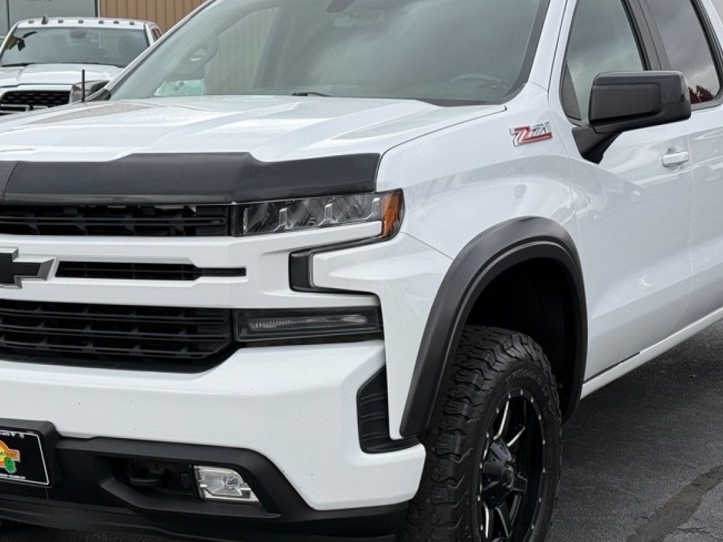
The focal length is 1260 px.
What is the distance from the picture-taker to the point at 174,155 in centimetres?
295

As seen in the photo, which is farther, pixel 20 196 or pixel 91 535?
pixel 91 535

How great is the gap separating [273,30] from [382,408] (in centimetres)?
216

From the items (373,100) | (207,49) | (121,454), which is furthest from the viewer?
(207,49)

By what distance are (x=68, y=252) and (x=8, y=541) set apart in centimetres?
150

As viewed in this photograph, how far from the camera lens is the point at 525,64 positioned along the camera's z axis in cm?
393

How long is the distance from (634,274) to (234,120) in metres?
1.52

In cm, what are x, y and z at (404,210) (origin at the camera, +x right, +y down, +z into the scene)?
(10, -14, 296)

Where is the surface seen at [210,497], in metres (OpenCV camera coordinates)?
(-0.35, 0.53, 2.91)

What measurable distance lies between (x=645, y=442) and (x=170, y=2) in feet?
68.5

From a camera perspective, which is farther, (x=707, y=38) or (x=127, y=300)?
(x=707, y=38)

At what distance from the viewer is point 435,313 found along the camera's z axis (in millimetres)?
2981

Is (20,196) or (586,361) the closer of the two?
(20,196)

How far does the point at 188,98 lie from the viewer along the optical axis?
166 inches

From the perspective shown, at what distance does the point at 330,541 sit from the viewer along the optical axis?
299 centimetres

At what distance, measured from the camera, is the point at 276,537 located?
9.74 feet

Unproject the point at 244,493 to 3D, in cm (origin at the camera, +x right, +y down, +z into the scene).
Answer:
(-27, 52, 290)

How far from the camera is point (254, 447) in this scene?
281 centimetres

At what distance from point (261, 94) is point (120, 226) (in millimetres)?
1405

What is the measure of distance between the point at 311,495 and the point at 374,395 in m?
0.27

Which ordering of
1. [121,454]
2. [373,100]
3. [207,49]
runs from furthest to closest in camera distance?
[207,49], [373,100], [121,454]

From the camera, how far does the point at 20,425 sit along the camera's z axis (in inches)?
116

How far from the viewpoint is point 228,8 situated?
4.88 metres
